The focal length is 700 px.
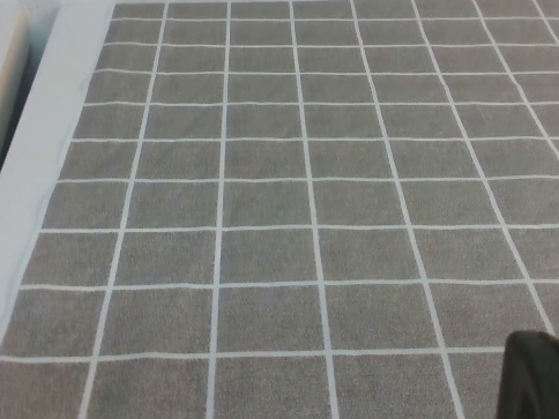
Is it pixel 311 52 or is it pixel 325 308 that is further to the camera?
pixel 311 52

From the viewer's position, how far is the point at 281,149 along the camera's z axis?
1.418 ft

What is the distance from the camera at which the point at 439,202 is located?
0.39m

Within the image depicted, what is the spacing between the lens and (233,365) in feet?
0.99

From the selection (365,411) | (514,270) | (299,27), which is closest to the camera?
(365,411)

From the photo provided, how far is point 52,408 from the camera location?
0.29m

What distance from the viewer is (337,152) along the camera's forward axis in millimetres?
431

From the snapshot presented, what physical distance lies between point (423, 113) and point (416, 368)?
21.6 cm

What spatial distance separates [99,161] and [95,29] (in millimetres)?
185

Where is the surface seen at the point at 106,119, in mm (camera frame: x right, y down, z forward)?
(-113, -59, 457)

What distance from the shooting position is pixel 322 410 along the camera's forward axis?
0.29m

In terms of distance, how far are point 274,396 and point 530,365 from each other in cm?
20.5

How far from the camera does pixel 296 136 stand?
44.4 cm

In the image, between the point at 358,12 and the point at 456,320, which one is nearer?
the point at 456,320

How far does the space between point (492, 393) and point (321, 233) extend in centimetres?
12.0

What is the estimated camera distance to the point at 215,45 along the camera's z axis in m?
0.54

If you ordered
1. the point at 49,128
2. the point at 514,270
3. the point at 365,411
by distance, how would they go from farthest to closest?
1. the point at 49,128
2. the point at 514,270
3. the point at 365,411

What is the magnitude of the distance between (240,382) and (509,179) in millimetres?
211

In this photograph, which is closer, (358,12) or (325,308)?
(325,308)

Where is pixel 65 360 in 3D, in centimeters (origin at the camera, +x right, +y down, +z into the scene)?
(-9.3, 6.6, 30.5)

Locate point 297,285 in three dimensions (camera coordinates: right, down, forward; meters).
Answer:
(0.009, 0.037, 0.341)

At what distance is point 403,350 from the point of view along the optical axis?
310 millimetres

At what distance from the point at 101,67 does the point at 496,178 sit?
11.41 inches
